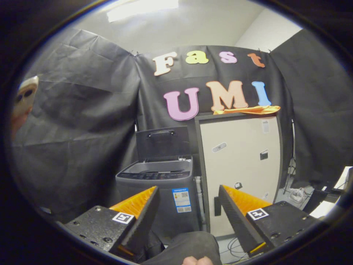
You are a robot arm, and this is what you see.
* **deeper of the spot at pixel (184, 85) and the pale cabinet near (240, 166):** The spot at pixel (184, 85)
* **deeper of the spot at pixel (185, 69) and the spot at pixel (132, 159):** The spot at pixel (185, 69)
* **deeper of the spot at pixel (239, 104) and the spot at pixel (265, 205):** The spot at pixel (239, 104)
* **the spot at pixel (149, 80) depth from viewpoint:** 0.95 m
* **camera range to the spot at pixel (139, 106):** 0.92 m
* **measured distance the spot at pixel (239, 104) to the pale cabinet near (240, 166):** 0.70 m
* **the spot at pixel (149, 80) / the spot at pixel (132, 159) distance:** 0.75 m
